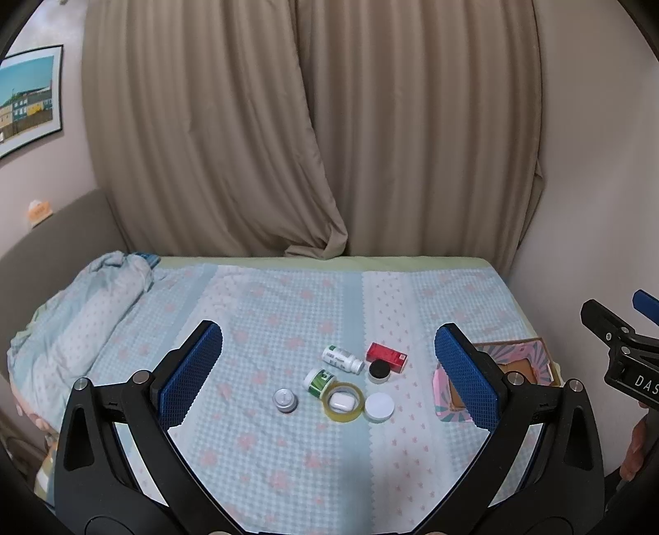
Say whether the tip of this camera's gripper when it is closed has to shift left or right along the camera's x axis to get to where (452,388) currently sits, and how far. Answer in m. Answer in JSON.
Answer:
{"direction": "right", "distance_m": 0.268}

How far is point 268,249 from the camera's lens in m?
1.153

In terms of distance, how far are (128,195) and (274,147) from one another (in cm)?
80.3

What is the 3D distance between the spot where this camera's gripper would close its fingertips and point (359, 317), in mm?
663

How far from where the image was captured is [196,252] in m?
1.140

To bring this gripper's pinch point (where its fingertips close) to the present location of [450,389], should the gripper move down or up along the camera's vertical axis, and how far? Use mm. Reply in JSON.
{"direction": "down", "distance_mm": 260}

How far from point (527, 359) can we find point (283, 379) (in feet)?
2.314

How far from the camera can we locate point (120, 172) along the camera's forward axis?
86.3 cm

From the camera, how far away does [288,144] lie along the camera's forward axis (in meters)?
0.839

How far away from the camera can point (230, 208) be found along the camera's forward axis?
1.028 m

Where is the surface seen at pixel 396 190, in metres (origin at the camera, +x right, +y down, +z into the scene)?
(0.268, -0.250, 0.953)

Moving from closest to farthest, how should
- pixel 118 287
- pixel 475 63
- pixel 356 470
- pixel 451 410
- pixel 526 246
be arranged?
1. pixel 356 470
2. pixel 451 410
3. pixel 475 63
4. pixel 118 287
5. pixel 526 246

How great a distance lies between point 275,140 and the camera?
2.702 ft

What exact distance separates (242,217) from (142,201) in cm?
54.3

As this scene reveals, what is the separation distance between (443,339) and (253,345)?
0.682 m

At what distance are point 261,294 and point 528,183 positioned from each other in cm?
113.4

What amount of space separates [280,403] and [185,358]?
0.513 meters

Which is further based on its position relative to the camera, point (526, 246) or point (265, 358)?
point (526, 246)

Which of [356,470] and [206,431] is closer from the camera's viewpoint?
[356,470]

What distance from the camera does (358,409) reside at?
505 mm

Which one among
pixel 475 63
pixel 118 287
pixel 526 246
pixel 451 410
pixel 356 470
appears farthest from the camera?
pixel 526 246

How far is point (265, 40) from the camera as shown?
630 mm

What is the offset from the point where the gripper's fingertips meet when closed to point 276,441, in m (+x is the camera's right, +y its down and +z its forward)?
(-0.116, 0.383, 0.310)

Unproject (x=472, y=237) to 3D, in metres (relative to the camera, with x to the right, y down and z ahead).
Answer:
(0.674, -0.076, 1.053)

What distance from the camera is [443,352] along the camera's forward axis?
0.330 feet

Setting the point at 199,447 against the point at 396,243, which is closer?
the point at 199,447

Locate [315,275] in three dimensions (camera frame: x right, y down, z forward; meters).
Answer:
(-0.049, 0.081, 0.945)
